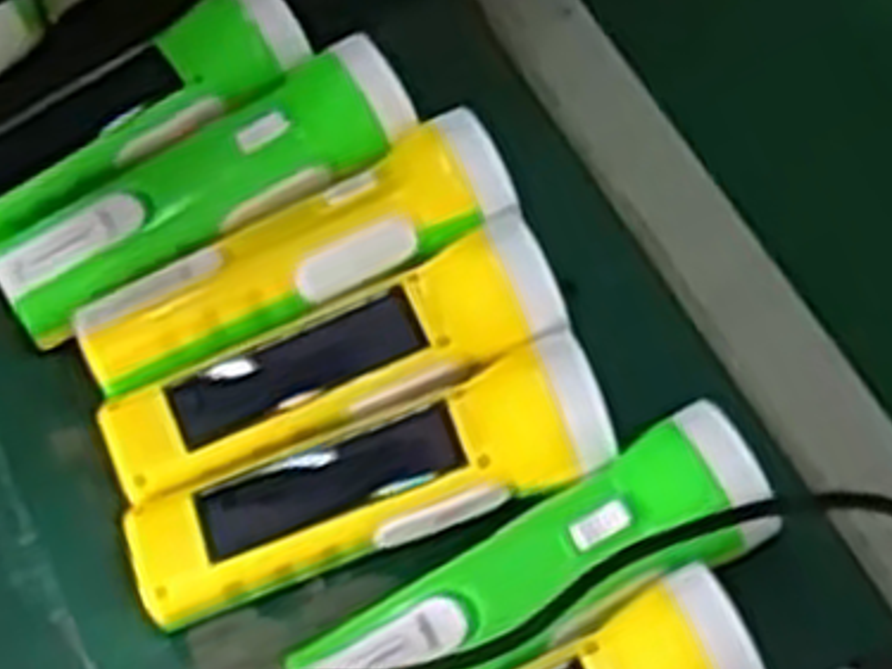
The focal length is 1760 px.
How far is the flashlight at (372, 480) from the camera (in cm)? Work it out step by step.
Endpoints: (133, 583), (601, 390)
Real size: about 17.7 cm
Size in the image = sqrt((601 - 133)^2 + (583 - 390)^2) = 506 px
Distance from the camera = focal length * real size / size in the image = 1760 * 17.7 / 506 = 61.6 cm
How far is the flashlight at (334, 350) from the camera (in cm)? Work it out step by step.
Endpoints: (112, 471), (547, 267)
Real size: about 17.6 cm
Size in the image = sqrt((547 - 112)^2 + (471 - 267)^2) = 480 px
Distance from the camera = focal length * real size / size in the image = 1760 * 17.6 / 480 = 64.5 cm
